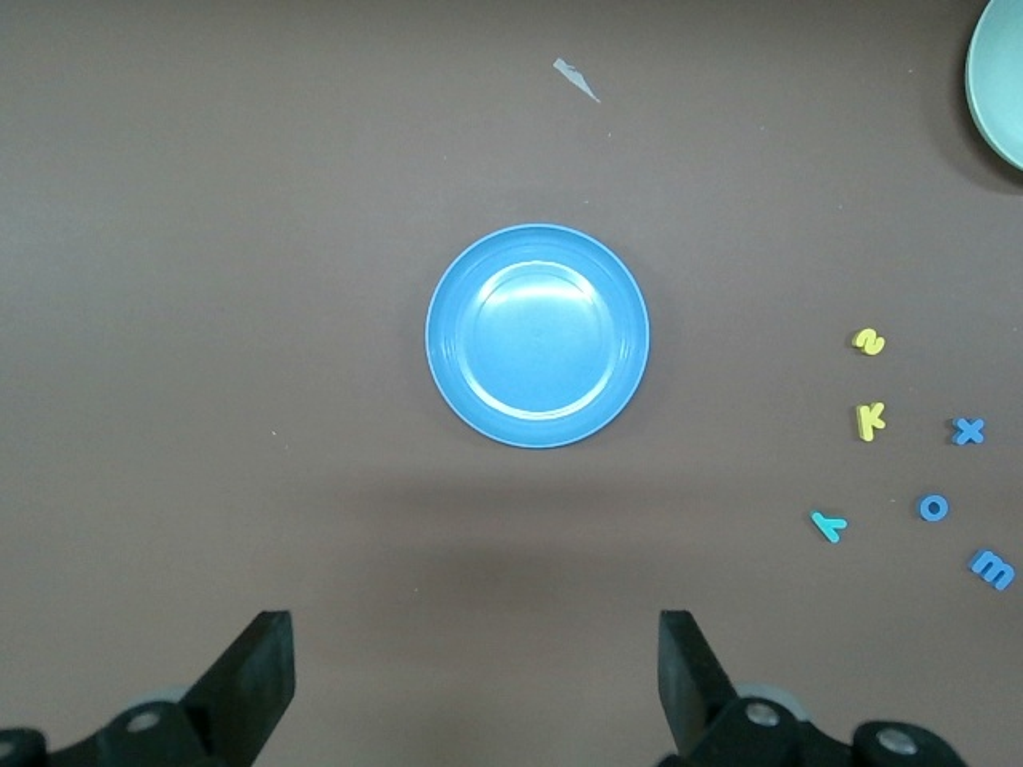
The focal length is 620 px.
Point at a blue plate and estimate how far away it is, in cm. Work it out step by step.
Pixel: (537, 326)
Edges: (425, 335), (648, 335)
Apparent span = 648 - 425 = 223 px
Physical span ≈ 19.6 cm
Distance from the camera = focal length · physical span / apparent span = 620 · 19.6 / 223 = 54.5 cm
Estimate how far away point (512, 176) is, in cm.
56.2
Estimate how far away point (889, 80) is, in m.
0.545
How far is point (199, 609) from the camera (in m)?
0.605
